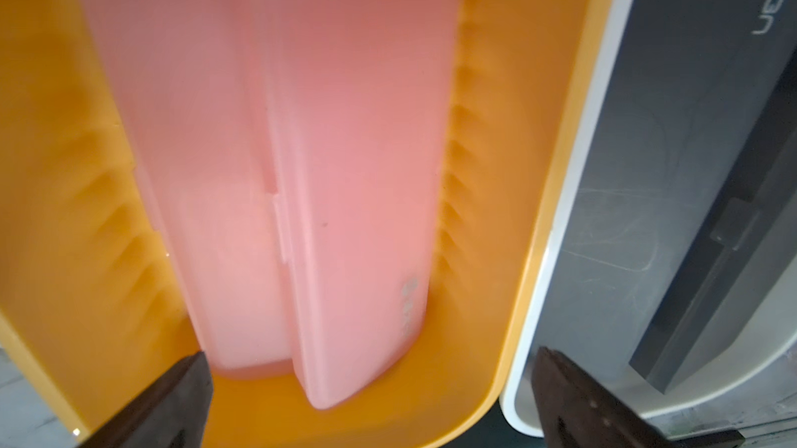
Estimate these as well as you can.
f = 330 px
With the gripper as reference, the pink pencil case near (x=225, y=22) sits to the left.
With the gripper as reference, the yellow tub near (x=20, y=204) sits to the left.
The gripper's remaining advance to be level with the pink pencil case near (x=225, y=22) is 1.9 in.
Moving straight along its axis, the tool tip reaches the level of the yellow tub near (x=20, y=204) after 1.0 in.
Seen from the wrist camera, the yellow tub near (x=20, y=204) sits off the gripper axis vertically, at 1.4 in up.
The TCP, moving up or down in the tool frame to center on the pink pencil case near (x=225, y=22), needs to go 3.2 in up.
